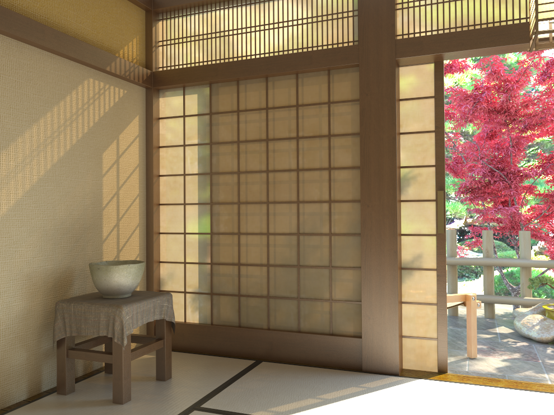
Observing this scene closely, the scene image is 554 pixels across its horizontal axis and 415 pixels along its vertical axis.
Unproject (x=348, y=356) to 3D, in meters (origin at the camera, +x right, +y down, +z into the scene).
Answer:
(0.52, 1.10, 3.65)

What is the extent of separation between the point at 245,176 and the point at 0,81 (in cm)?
182

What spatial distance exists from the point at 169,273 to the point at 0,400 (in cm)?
162

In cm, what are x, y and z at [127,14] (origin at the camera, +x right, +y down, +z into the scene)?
(-122, -158, 407)

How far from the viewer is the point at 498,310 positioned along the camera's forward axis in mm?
6759

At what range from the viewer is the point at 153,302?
128 inches

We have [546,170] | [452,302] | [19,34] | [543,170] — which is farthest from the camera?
[546,170]

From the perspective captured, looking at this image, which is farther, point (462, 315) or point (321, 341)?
point (462, 315)

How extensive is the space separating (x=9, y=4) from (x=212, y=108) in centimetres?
161

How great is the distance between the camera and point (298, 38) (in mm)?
3860

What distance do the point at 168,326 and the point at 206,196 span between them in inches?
46.5

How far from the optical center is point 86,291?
360cm

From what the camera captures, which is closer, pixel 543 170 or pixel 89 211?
pixel 89 211

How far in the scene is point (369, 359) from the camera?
11.6 feet

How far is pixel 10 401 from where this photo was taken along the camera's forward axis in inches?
118

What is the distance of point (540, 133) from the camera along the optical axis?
22.7 feet

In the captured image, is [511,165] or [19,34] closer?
[19,34]

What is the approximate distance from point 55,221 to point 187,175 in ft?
3.92

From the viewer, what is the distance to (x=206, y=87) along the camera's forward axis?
416 cm

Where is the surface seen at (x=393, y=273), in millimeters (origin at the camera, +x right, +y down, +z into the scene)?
(818, 462, 3487)

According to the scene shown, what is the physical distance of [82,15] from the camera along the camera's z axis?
359 centimetres

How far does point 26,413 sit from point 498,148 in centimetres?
588

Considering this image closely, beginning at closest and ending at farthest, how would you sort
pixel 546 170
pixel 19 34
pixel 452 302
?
pixel 19 34 → pixel 452 302 → pixel 546 170
